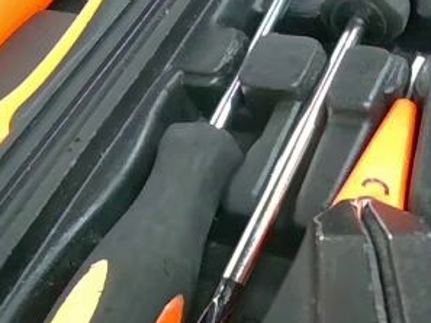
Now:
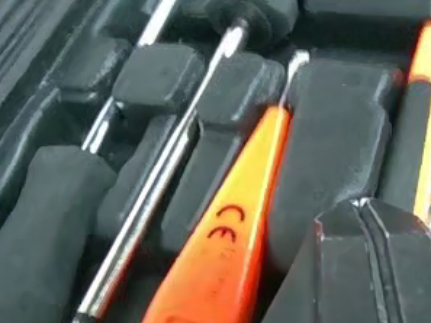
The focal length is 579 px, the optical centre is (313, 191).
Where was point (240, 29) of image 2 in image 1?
[357, 26]
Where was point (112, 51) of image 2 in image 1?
[233, 40]
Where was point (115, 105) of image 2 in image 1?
[240, 89]
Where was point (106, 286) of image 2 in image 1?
[248, 254]
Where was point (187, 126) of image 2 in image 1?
[316, 111]
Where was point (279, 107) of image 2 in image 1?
[407, 97]
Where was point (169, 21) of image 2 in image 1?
[279, 17]
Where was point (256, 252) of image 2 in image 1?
hidden
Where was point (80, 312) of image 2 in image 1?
[225, 277]
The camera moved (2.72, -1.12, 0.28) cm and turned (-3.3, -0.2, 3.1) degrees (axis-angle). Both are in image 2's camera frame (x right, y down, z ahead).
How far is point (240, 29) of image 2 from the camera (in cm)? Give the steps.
In image 1: (357, 26)
Lens distortion: small
With the camera's turn undone = (357, 26) rotated by (3.3, 0.2, -3.1) degrees = (350, -13)
Parallax in x = 350 - 240 = 110 px
Pixels from centre = 350 - 313 = 37 px
Depth = (focal length × move right - pixels from centre × move ahead) / parallax = (579 × 2.72 - 37 × 0.28) / 110 = (1574.88 - 10.36) / 110 = 1564.52 / 110 = 14.2 cm
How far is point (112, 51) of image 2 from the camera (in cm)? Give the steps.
In image 1: (233, 40)
Lens distortion: small
With the camera's turn undone = (233, 40) rotated by (3.3, 0.2, -3.1) degrees = (225, 9)
Parallax in x = 225 - 112 = 113 px
Pixels from centre = 225 - 313 = -88 px
Depth = (focal length × move right - pixels from centre × move ahead) / parallax = (579 × 2.72 - (-88) × 0.28) / 113 = (1574.88 - (-24.64)) / 113 = 1599.52 / 113 = 14.2 cm
